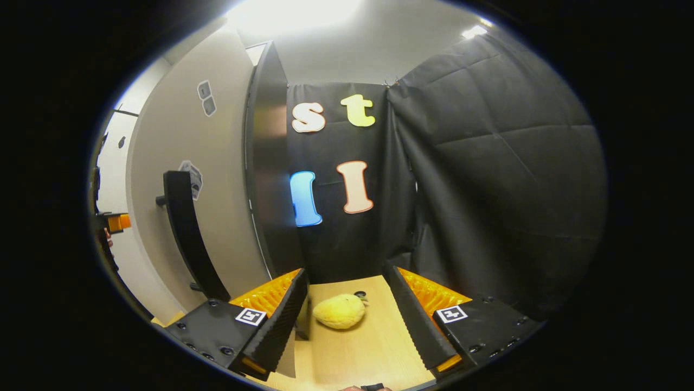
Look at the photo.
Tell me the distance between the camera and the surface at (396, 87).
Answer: 85.3 cm
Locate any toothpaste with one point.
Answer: not in the image
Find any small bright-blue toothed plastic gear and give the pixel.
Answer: no small bright-blue toothed plastic gear in view
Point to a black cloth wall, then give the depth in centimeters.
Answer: (488, 190), 44.8 cm
